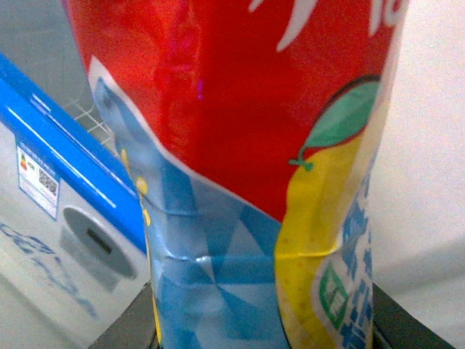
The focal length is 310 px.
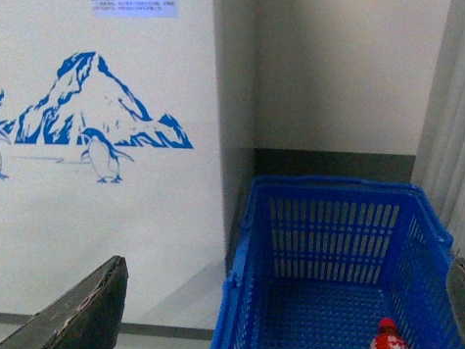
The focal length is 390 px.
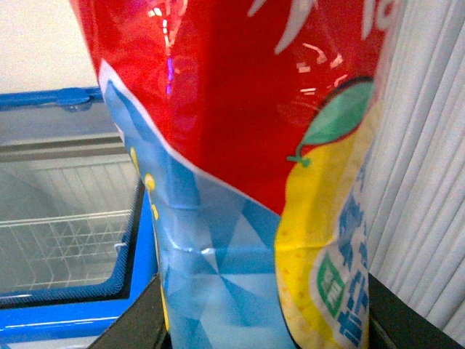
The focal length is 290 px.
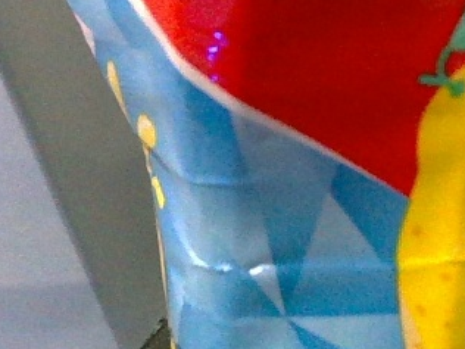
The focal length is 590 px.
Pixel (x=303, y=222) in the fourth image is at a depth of 2.3 inches.
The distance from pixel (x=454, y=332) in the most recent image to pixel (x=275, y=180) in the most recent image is 0.9 inches.
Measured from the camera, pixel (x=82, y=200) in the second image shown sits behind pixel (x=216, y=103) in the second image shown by 3.3 inches.
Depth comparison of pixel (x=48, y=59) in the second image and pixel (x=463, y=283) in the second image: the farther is pixel (x=48, y=59) in the second image.
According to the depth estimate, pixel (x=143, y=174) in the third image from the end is 21.5 inches from the camera.
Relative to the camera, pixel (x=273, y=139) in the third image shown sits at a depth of 2.1 inches.
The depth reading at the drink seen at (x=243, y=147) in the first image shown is 2.0 inches.
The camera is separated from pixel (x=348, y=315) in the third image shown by 2.5 inches.
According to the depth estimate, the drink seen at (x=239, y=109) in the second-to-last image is 2.0 inches from the camera.
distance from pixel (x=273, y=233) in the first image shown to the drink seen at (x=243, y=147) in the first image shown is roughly 0.7 inches
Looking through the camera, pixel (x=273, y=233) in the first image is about 2.2 inches away.
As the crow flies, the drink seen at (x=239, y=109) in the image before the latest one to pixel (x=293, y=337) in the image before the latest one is 1.8 inches.
